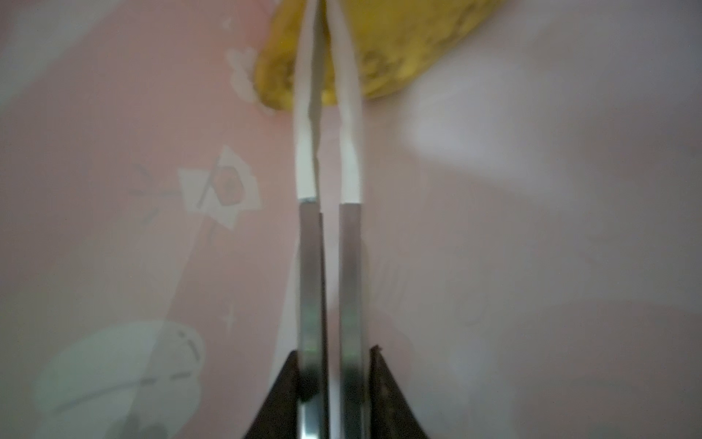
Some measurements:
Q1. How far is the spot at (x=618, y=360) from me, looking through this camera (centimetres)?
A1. 9 cm

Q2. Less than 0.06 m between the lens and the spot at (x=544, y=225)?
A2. No

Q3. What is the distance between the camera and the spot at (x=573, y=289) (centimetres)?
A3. 10 cm

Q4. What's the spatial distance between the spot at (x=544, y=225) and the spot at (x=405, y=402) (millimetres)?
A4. 97 mm

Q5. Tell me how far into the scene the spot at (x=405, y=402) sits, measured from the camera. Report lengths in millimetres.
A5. 58 mm

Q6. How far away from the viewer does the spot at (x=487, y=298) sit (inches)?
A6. 5 in

